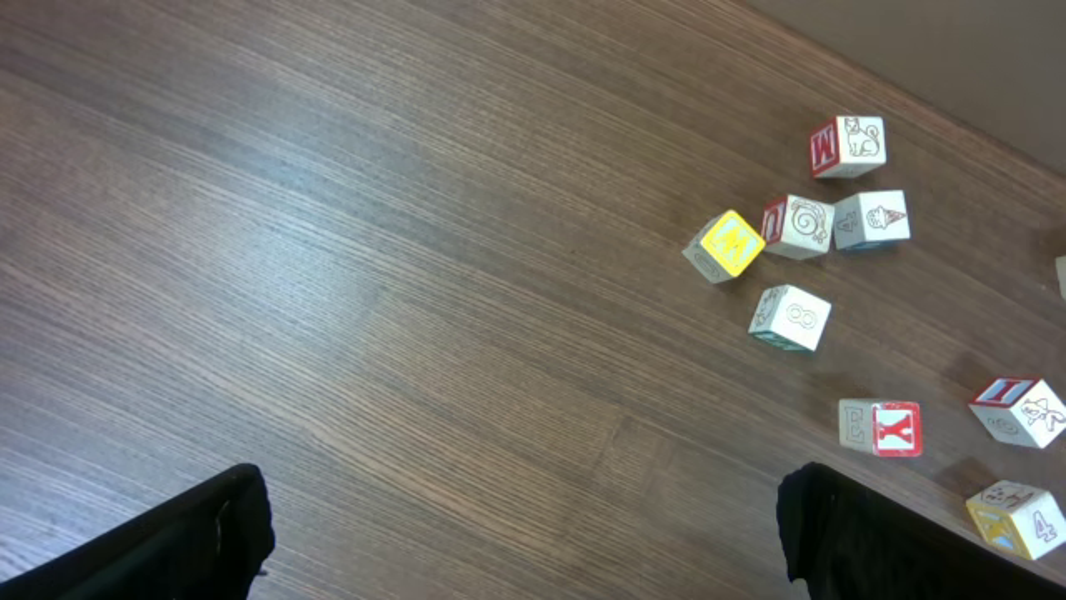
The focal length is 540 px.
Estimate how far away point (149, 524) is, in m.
0.070
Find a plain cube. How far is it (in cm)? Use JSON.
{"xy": [850, 152], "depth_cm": 32.6}
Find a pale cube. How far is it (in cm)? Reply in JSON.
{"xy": [790, 317], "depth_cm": 31.2}
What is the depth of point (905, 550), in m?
0.068
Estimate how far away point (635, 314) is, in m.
0.336
